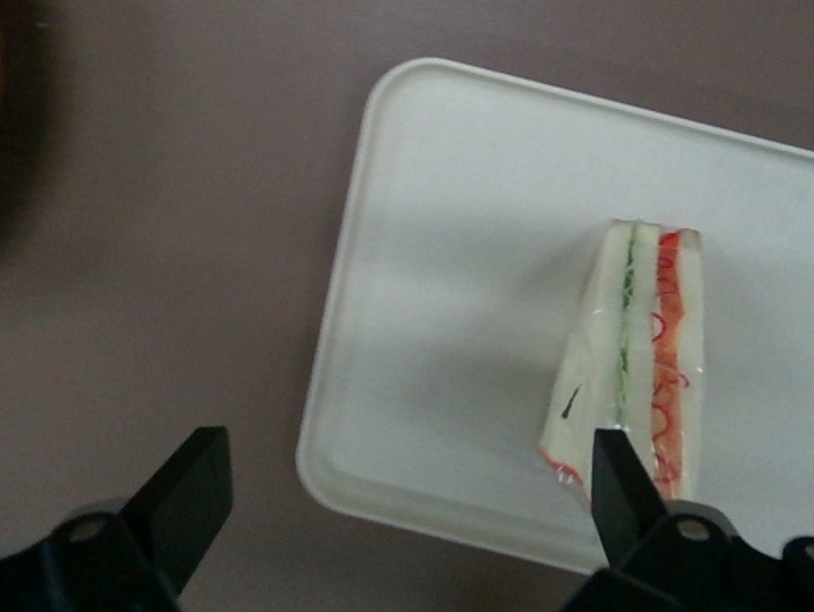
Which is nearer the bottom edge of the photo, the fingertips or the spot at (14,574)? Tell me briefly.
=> The spot at (14,574) is nearer the bottom of the photo than the fingertips.
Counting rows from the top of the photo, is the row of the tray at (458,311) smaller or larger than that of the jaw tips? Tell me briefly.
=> The row number is smaller for the tray at (458,311).
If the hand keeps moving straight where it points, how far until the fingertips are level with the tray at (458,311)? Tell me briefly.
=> The along-axis distance from the fingertips to the tray at (458,311) works out to 18.0 centimeters.
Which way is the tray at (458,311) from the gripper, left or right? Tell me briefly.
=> With the gripper as reference, the tray at (458,311) sits to the right.
